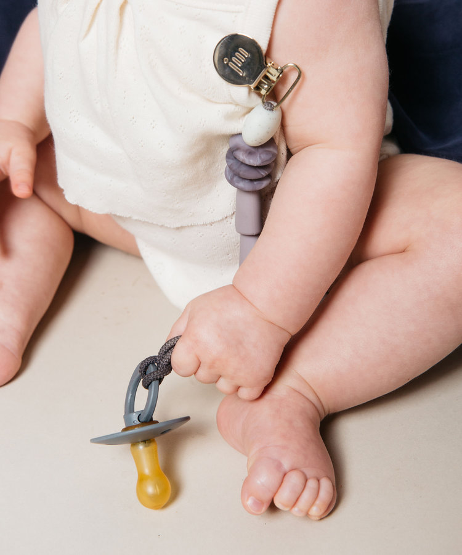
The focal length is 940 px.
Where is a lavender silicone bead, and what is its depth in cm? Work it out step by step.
Position in the image: (253, 152)
Edges: (229, 147), (276, 155)
Apparent size = sqrt((276 - 229)^2 + (155 - 147)^2) = 48 px
Actual size ≈ 2.1 cm
Depth = focal length * actual size / apparent size = 940 * 2.1 / 48 = 41.1 cm
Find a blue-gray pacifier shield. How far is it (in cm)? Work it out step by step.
Position in the image: (140, 432)
Edges: (91, 442), (187, 421)
Apparent size = sqrt((187 - 91)^2 + (442 - 421)^2) = 98 px
Actual size ≈ 4.1 cm
Depth = focal length * actual size / apparent size = 940 * 4.1 / 98 = 39.3 cm
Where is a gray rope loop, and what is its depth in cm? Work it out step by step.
Position in the image: (159, 364)
Edges: (142, 385), (179, 335)
Apparent size = sqrt((179 - 142)^2 + (385 - 335)^2) = 62 px
Actual size ≈ 2.7 cm
Depth = focal length * actual size / apparent size = 940 * 2.7 / 62 = 40.9 cm
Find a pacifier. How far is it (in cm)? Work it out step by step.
Position in the image: (146, 428)
Edges: (145, 506), (149, 357)
Apparent size = sqrt((149 - 145)^2 + (506 - 357)^2) = 149 px
Actual size ≈ 6.3 cm
Depth = focal length * actual size / apparent size = 940 * 6.3 / 149 = 39.7 cm
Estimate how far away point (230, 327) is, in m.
0.400
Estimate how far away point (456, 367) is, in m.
0.456
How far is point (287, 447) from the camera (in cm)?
39.4
